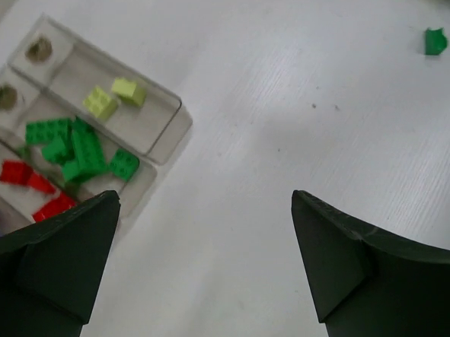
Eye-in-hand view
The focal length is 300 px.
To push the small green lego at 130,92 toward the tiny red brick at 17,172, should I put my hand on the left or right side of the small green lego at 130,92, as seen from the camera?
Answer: Right
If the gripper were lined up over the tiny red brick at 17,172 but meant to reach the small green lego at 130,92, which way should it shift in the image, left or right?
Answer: Right
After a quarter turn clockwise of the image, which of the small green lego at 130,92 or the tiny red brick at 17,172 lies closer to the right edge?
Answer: The small green lego
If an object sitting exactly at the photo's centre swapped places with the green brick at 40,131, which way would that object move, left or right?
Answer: Left
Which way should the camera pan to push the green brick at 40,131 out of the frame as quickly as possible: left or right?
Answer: Right
